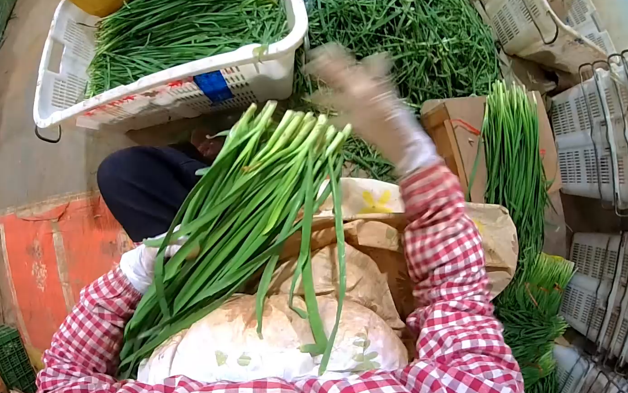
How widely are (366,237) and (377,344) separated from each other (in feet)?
0.546

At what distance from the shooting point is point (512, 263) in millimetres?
365

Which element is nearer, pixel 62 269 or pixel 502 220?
pixel 502 220

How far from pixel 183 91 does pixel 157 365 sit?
0.543 metres

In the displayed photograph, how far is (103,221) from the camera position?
765 millimetres

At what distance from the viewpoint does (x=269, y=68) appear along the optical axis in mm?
522

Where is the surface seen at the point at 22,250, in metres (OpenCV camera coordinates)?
(-1.361, 0.224, 0.739)

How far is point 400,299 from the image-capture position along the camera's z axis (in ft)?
1.324

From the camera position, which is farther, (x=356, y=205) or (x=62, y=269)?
(x=62, y=269)

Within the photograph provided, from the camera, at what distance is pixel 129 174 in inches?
13.06

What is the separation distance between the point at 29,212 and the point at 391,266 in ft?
4.646

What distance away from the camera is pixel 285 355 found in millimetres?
187

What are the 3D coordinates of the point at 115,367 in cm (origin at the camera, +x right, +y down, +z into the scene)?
(-23.7, 20.9, 22.7)

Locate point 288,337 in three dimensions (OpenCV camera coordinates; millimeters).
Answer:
(-18, 111, 199)

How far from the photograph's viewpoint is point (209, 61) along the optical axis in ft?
1.368

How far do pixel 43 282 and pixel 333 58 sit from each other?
4.522ft

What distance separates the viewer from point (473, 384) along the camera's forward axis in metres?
0.138

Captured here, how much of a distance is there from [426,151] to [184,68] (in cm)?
41.0

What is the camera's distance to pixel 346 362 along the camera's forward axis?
18.1 cm

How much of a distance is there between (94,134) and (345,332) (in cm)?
104.5
